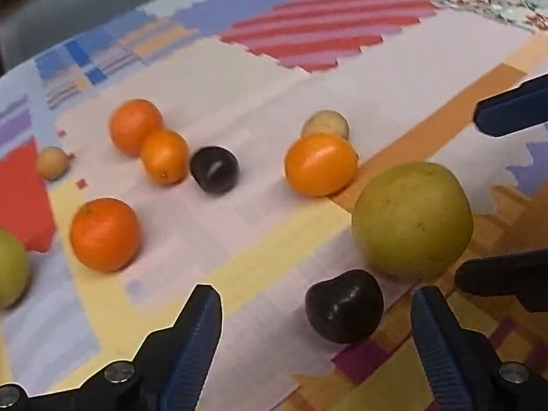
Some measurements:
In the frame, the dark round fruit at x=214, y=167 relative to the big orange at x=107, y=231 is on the right.
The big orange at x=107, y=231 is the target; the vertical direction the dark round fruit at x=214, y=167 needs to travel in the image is down.
